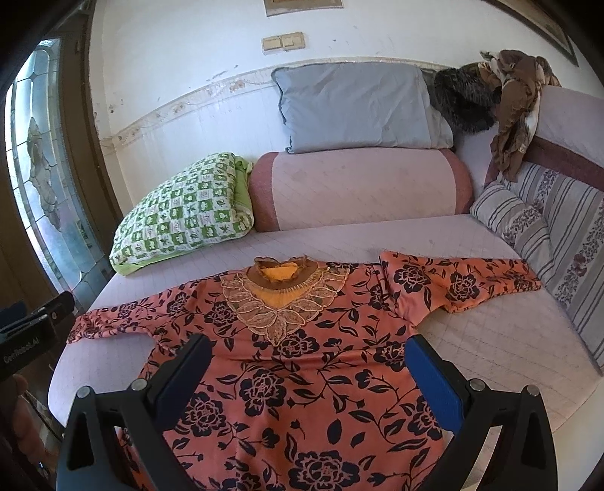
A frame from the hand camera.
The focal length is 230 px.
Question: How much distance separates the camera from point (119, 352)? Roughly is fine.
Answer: 36 cm

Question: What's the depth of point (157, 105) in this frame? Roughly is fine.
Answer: 75 cm

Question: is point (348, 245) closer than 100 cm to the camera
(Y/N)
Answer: Y

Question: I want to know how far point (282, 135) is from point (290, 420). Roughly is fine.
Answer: 96 cm

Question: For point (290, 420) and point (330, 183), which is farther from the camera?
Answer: point (330, 183)

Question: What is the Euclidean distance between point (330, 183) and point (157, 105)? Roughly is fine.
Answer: 95 cm

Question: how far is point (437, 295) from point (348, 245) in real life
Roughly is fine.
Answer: 30 cm

